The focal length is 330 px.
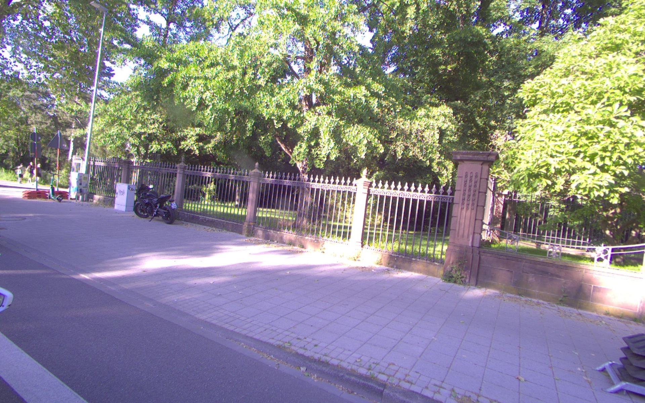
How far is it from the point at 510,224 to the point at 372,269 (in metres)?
18.3

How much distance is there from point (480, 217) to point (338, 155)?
12.4 feet

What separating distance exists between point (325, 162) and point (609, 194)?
6.50m

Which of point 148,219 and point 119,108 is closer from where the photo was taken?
point 148,219

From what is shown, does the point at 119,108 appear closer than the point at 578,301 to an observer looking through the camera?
No

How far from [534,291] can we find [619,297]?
1255 mm

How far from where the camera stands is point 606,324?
535 cm

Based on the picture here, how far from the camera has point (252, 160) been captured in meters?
30.8

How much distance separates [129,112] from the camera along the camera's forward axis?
1652 centimetres

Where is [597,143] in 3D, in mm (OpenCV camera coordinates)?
(4103, -964, 4972)

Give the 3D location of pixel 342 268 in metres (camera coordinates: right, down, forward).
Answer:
(0.42, 1.24, 7.35)

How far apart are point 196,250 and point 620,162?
7.97m

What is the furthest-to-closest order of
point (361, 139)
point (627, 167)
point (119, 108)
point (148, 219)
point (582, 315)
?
1. point (119, 108)
2. point (148, 219)
3. point (361, 139)
4. point (582, 315)
5. point (627, 167)

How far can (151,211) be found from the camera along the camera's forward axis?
11139 mm

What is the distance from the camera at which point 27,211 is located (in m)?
11.1

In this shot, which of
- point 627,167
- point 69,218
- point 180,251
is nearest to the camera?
point 627,167

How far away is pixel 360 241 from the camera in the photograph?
27.4ft

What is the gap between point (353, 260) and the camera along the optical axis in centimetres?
827

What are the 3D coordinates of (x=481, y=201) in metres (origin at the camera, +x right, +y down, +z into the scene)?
(3.30, -0.19, 6.93)

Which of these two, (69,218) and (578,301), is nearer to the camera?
(578,301)

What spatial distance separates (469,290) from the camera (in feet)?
21.5

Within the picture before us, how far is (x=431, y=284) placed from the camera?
6728 mm

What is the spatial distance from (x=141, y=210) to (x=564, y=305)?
12083 mm
